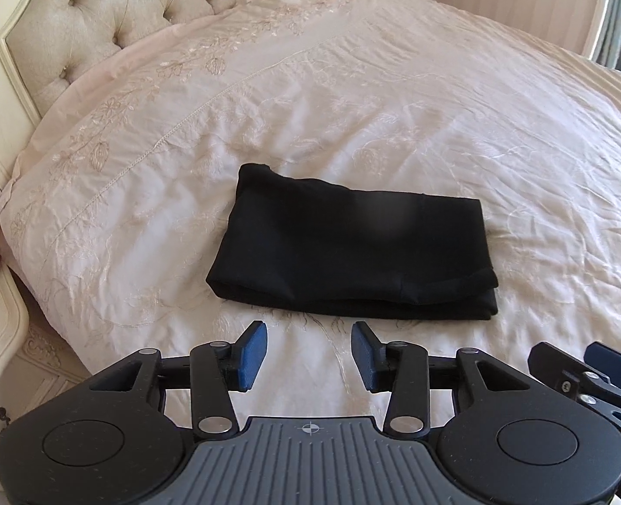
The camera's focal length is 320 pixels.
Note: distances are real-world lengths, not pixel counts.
Operator: Between the spot at pixel (441, 38) and the spot at pixel (358, 297), what's the distance? Tell me briefly.
Robot: Approximately 36.2 inches.
Operator: How far off is the spot at pixel (453, 326) from whoever took this picture? Tell me briefly.
Robot: 12.7 inches, roughly.
Operator: Straight-line distance, the spot at pixel (69, 191) to the spot at pixel (426, 125)? Tell me briefly.
Robot: About 24.0 inches apart.
Operator: Is the camera more than 30 inches away from the spot at pixel (358, 297)? Write 1 for yes and 0 for no.
Robot: 0
Operator: How distant is the spot at pixel (453, 326) from the spot at pixel (164, 213)? Tell me briefly.
Robot: 15.5 inches
Operator: What's the z-distance of the spot at pixel (164, 213) from the camera? Tell me briefly.
Robot: Around 16.0 inches.
